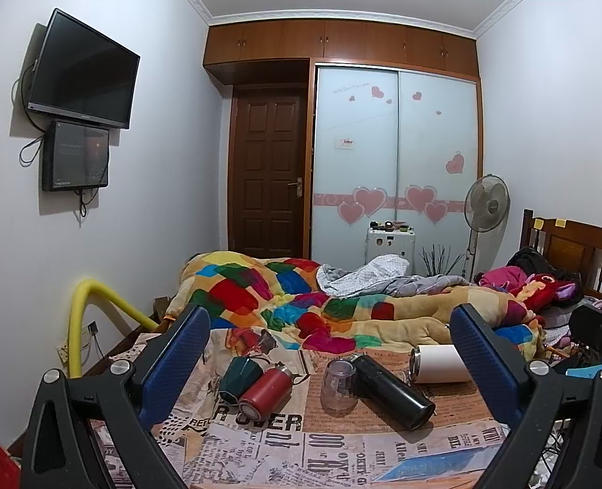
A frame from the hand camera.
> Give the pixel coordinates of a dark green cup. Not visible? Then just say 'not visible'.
236,375
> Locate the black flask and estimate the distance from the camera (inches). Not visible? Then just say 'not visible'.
393,391, 17.4 inches
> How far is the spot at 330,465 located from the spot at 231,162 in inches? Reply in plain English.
Around 117.3 inches, point to point.
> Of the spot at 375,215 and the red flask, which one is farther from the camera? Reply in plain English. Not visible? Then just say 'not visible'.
The spot at 375,215, by depth.
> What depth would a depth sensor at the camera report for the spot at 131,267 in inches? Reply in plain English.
Its depth is about 60.7 inches.
